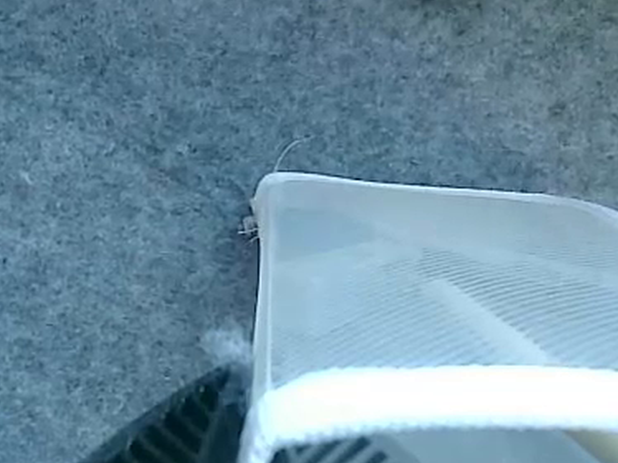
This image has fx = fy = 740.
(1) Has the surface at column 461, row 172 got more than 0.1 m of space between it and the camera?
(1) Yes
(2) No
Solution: 1
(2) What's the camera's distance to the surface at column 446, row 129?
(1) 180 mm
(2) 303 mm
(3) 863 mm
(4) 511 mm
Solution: 2
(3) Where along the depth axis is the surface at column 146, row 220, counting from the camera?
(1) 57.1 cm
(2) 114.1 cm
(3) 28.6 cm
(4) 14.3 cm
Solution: 3
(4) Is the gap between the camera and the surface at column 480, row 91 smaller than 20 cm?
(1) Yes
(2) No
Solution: 2
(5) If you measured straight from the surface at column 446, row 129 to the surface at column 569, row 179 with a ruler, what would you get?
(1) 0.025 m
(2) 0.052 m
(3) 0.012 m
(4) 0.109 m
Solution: 2
